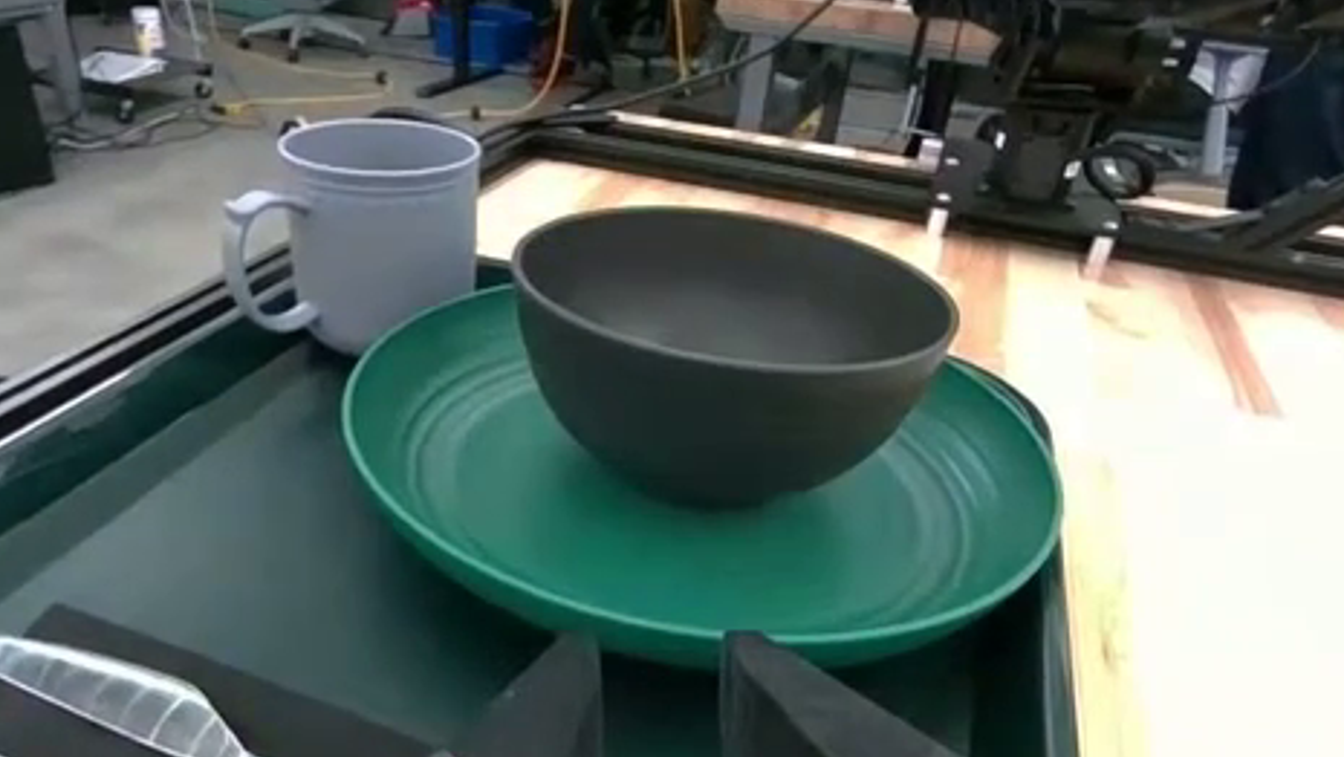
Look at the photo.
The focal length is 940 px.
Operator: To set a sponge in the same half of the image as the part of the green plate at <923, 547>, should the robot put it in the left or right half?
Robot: Right
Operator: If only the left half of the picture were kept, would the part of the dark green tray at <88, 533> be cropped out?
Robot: No
